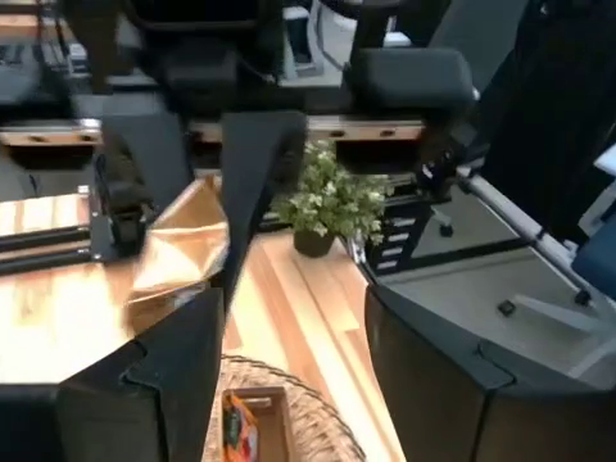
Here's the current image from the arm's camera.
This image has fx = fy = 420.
Operator: In the gripper's frame of reference, is the sachet at (175, 257) up or down from the jaws' axis, and how much in centimetres?
Robot: Up by 1.0 cm
Operator: How far does the sachet at (175, 257) lie from the point of view of this shot?
A. 24.9 cm
B. 11.6 cm
C. 53.3 cm
Robot: B
Operator: The sachet at (175, 257), left of the hand or right of it?
A. left
B. right
Robot: A
